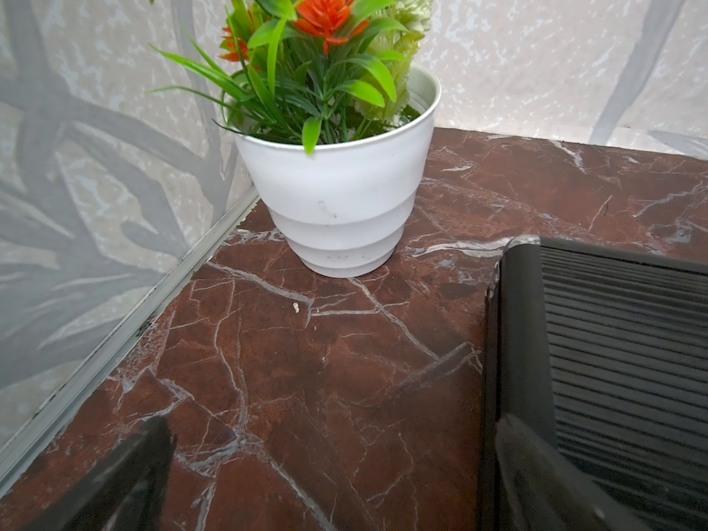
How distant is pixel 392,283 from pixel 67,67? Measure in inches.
I'd say 10.8 in.
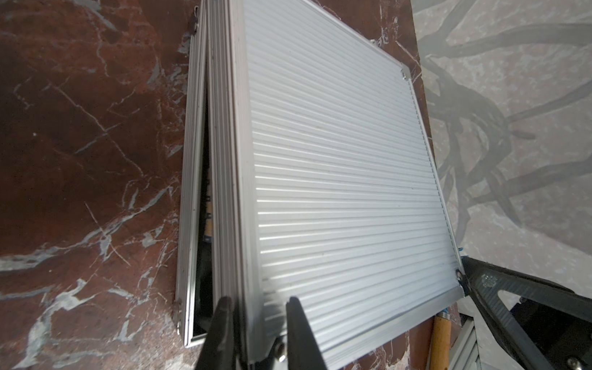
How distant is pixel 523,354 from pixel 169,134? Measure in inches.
I'd say 10.9 in.
